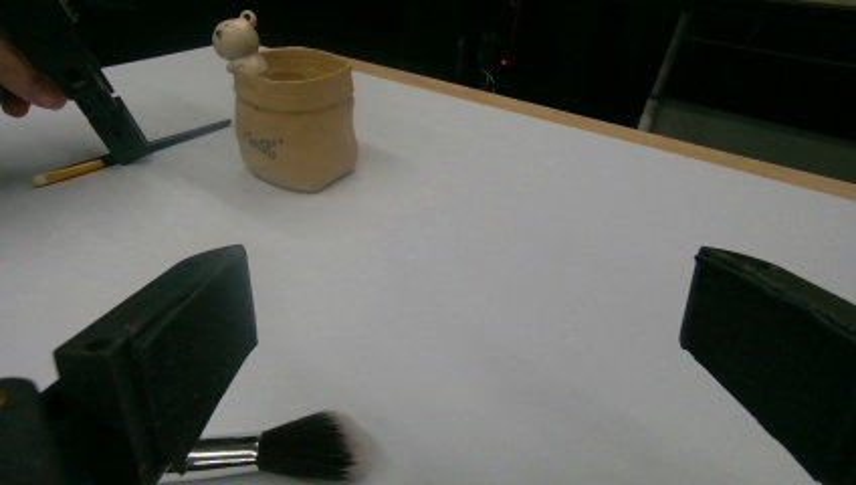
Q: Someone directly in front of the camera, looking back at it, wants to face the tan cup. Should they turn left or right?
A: Right.
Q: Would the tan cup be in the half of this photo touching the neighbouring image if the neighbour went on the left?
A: Yes.
